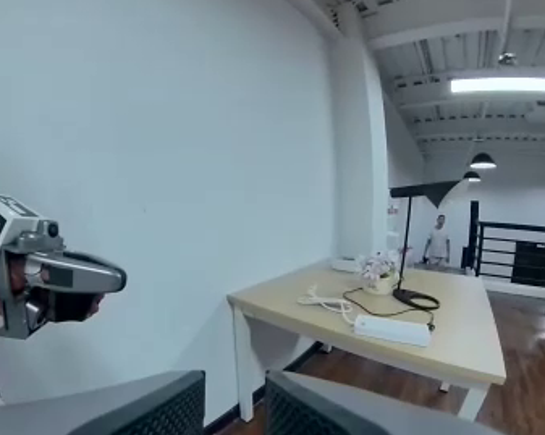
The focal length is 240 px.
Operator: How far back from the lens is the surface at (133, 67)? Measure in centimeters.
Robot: About 69.4 centimeters from the camera.
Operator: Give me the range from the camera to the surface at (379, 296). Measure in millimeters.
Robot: The camera is 993 millimeters from the surface at (379, 296).
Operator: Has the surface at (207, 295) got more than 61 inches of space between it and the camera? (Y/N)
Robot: N.
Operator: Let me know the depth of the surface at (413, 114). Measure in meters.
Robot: 4.504 meters from the camera.
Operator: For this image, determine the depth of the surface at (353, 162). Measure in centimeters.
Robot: The surface at (353, 162) sits about 196.0 centimeters away.
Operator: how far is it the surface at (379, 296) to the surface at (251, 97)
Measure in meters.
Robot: roughly 1.080 meters
